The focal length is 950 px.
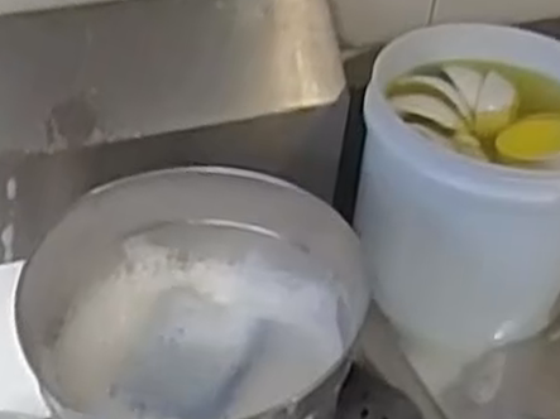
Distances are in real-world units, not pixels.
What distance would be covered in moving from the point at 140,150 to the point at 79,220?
9.8cm

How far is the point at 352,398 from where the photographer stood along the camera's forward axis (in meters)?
0.697

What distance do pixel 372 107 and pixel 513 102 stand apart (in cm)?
12.3

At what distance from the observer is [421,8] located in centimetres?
80.6

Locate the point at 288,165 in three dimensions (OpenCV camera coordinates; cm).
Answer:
(0.7, -3.3, 72.6)

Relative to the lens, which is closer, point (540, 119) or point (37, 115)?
point (37, 115)

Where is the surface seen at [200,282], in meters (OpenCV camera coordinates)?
(-0.056, 0.051, 0.660)

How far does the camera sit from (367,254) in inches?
30.51

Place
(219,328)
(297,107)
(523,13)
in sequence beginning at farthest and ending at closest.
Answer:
(523,13) → (297,107) → (219,328)

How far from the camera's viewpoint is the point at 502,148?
719mm

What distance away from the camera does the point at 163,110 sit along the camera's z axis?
67.1 cm

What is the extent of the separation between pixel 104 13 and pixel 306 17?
0.152 meters

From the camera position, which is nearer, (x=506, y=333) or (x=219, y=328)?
(x=219, y=328)

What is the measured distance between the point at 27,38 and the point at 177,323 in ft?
0.725

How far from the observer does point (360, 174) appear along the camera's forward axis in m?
0.759

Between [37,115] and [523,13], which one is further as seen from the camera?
[523,13]

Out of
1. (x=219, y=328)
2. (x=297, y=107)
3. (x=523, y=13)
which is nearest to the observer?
(x=219, y=328)

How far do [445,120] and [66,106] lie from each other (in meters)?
0.280

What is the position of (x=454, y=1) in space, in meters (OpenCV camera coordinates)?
(0.151, -0.180, 0.821)

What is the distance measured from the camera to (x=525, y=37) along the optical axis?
774 millimetres

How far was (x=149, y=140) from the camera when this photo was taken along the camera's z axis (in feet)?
2.202

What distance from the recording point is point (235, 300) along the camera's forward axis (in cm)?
65.0

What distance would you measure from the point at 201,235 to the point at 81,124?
0.376 feet
